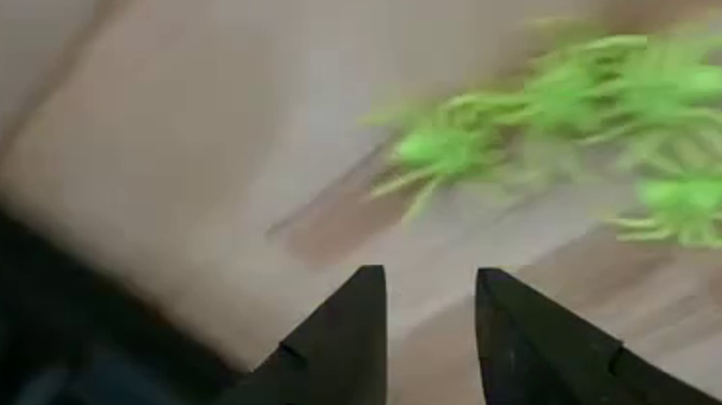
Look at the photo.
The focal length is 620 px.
Is the point at x=58, y=83 at less than 180 millimetres from the camera? Yes
What's the distance from my viewpoint to the point at x=711, y=231? Give it in millimeters. 128 millimetres
Can you measure the point at x=237, y=133 to the point at x=711, y=231? Give it in millimeters. 102 millimetres
Please tell me the depth of the point at x=237, y=133 as seen from the camera. Give it in millimeters. 132 millimetres
